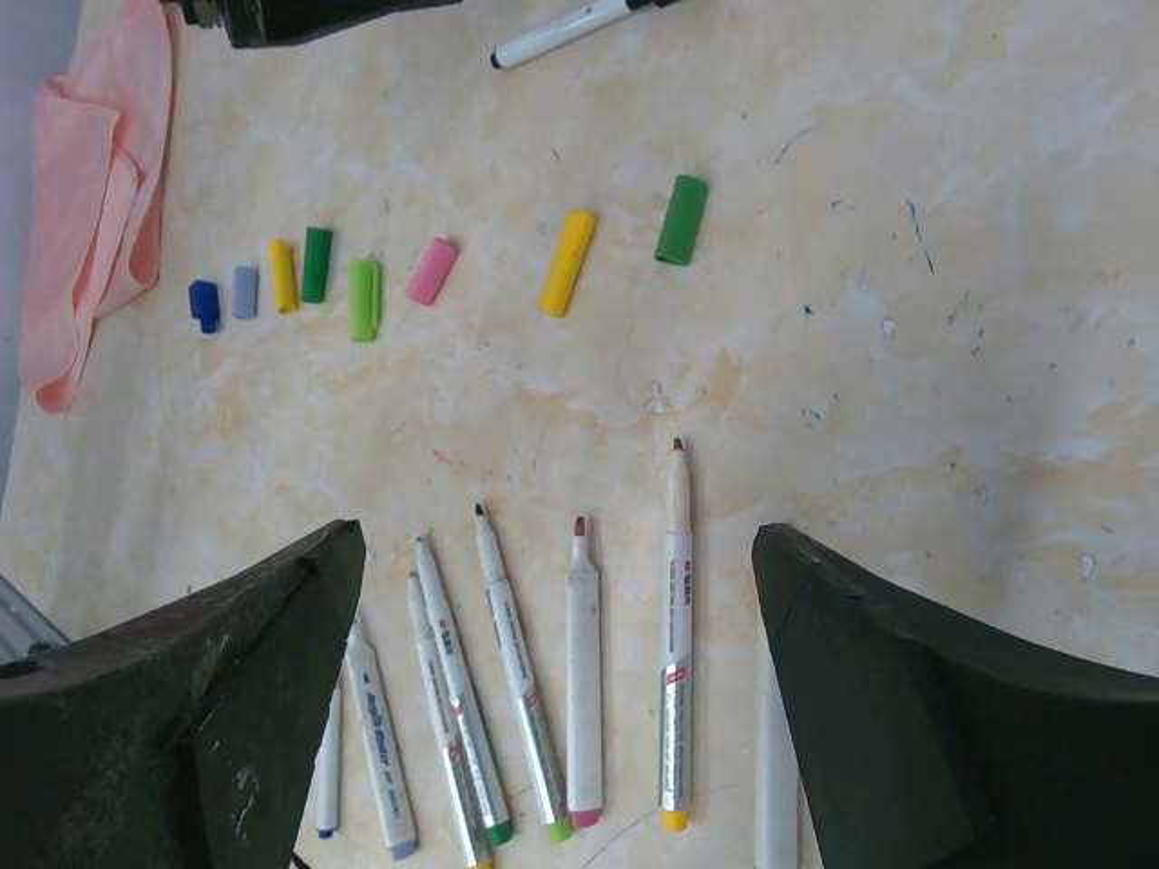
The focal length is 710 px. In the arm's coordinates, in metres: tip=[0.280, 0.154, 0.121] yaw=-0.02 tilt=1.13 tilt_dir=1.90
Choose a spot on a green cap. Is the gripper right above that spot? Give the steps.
Green cap: pixel (690, 190)
Spot straight below the gripper: (753, 541)
Gap right in the image ~ -0.014 m
Gap up in the image ~ 0.124 m
Image right, in the arm's axes = (cos(yaw), sin(yaw)) = (cos(-0.02), sin(-0.02)) = (1.000, -0.020)
Image up, in the arm's axes = (-sin(yaw), cos(yaw)) = (0.020, 1.000)
Move = gap right * image right + gap up * image up = -0.014 * (1.000, -0.020) + 0.124 * (0.020, 1.000) = (-0.012, 0.124) m
Goal = tip + move = (0.280, 0.154) + (-0.012, 0.124) = (0.268, 0.278) m
Length of the move = sqrt((-0.012)**2 + 0.124**2) = 0.125 m
Lined up (within 0.02 m)? 0.125 >= 0.02, so no
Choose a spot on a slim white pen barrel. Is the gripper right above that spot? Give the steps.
Slim white pen barrel: pixel (562, 37)
Spot straight below the gripper: (753, 541)
Gap right in the image ~ -0.071 m
Gap up in the image ~ 0.210 m
Image right, in the arm's axes = (cos(yaw), sin(yaw)) = (cos(-0.02), sin(-0.02)) = (1.000, -0.020)
Image up, in the arm's axes = (-sin(yaw), cos(yaw)) = (0.020, 1.000)
Move = gap right * image right + gap up * image up = -0.071 * (1.000, -0.020) + 0.210 * (0.020, 1.000) = (-0.067, 0.211) m
Goal = tip + move = (0.280, 0.154) + (-0.067, 0.211) = (0.213, 0.365) m
Length of the move = sqrt((-0.067)**2 + 0.211**2) = 0.221 m
Lined up (within 0.02 m)? 0.221 >= 0.02, so no
